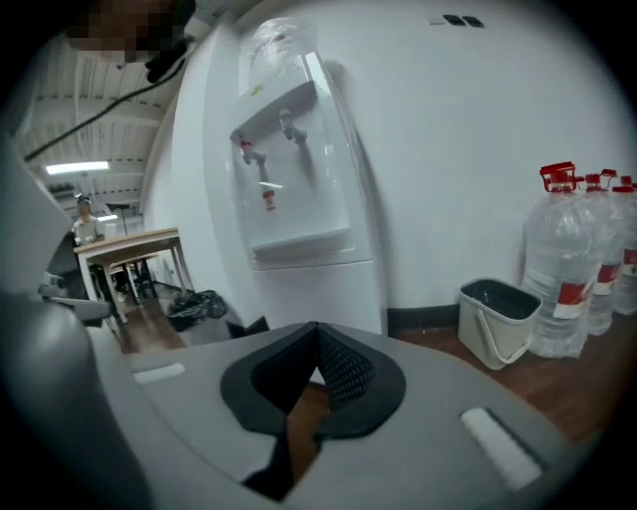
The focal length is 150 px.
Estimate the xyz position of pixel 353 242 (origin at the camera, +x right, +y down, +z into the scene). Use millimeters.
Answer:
(56, -17, 241)

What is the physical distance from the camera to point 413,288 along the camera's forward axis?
0.498 metres

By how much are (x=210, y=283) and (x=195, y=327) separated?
0.277 m

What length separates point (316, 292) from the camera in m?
0.297

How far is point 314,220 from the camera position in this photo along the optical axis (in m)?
0.286

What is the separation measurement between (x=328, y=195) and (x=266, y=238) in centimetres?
17.9

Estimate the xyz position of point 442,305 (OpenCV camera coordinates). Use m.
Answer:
(0.467, 0.199, 0.460)

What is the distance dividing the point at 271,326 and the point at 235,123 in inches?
21.03

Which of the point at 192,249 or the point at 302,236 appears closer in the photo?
the point at 302,236

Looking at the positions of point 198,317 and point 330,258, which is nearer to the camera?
point 330,258

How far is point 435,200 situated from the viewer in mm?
404

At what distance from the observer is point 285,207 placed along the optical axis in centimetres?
30.8

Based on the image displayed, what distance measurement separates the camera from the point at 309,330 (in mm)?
95

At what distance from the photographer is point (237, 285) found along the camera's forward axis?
606 millimetres

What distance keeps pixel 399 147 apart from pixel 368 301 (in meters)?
0.498

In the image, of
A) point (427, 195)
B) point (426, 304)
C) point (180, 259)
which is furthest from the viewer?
point (180, 259)

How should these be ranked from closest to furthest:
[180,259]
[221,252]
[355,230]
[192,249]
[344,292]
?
[355,230]
[344,292]
[221,252]
[192,249]
[180,259]

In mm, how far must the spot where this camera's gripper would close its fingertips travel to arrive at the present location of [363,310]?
194

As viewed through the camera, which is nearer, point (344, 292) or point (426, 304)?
point (344, 292)

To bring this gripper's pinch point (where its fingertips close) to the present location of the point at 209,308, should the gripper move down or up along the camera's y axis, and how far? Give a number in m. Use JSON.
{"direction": "down", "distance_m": 0.151}

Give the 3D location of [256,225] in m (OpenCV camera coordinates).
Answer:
(-0.151, -0.065, 0.343)

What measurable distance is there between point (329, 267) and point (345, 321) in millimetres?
121

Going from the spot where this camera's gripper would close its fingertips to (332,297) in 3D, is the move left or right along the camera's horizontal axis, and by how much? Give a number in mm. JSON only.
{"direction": "right", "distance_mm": 34}

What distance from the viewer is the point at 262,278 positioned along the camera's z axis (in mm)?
349

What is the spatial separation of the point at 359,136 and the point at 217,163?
0.617m

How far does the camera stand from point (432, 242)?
17.24 inches

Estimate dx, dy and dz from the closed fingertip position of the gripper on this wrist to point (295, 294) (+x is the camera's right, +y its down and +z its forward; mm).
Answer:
(-46, 38, 214)
